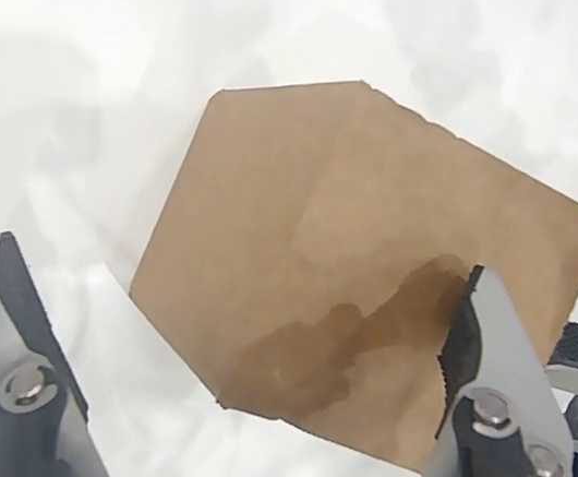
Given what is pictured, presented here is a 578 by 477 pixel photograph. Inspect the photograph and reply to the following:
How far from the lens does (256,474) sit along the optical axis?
0.229m

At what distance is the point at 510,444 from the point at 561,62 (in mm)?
251

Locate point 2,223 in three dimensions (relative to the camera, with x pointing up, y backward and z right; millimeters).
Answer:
(5, -156, -88)

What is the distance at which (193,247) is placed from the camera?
148 mm

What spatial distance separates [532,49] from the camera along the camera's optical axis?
0.264 m

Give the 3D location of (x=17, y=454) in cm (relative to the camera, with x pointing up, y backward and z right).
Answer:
(-3.2, -7.3, -4.0)

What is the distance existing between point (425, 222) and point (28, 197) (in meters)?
0.118

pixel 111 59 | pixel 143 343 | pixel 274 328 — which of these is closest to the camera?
pixel 274 328

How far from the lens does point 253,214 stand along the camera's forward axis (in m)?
0.130

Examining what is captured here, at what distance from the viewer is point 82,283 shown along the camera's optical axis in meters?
0.172

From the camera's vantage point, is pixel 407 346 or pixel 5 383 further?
pixel 407 346

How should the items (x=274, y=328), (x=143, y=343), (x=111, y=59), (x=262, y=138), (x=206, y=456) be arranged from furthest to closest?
(x=206, y=456) > (x=143, y=343) > (x=111, y=59) > (x=262, y=138) > (x=274, y=328)

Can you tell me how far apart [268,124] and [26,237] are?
85mm

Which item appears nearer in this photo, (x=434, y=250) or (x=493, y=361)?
(x=493, y=361)

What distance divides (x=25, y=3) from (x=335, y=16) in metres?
0.109

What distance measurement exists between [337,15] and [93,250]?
0.413ft

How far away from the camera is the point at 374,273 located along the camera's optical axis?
0.397ft

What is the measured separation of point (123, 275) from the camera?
179 mm

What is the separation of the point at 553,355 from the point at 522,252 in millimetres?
33

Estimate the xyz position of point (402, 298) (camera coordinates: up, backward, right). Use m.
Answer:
(-0.014, -0.124, 0.027)

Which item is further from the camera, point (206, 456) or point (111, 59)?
point (206, 456)

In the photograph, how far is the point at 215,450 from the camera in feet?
0.705

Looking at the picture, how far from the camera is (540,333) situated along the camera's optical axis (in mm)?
138
